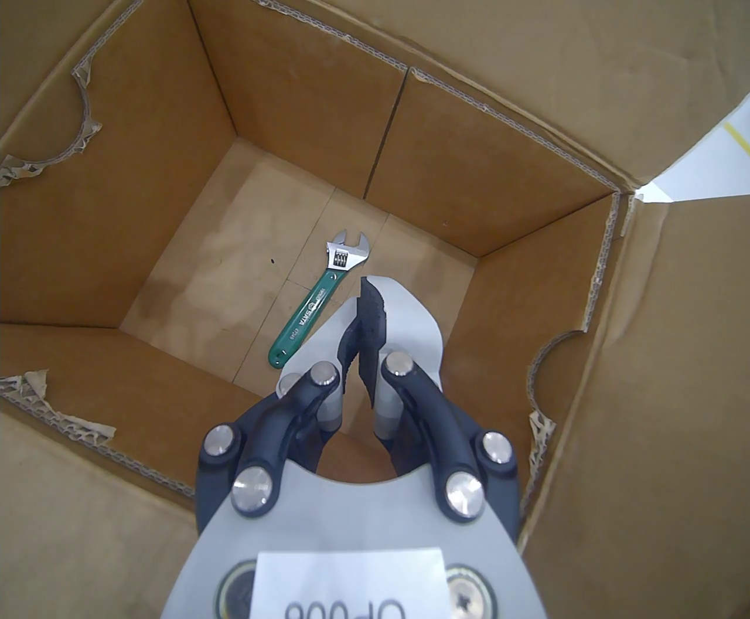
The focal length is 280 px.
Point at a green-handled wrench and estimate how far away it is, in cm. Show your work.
Position in the image: (342, 257)
Edges: (268, 353), (350, 247)
Size in pixels = √((350 - 268)² + (353 - 247)²) = 134 px
True size ≈ 12.9 cm
Distance from the camera = focal length · true size / size in pixels = 280 · 12.9 / 134 = 27.0 cm
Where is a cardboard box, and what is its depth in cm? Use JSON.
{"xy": [506, 129], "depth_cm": 15.4}
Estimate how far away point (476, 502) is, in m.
0.053
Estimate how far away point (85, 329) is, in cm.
20.2
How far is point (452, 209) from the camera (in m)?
0.245
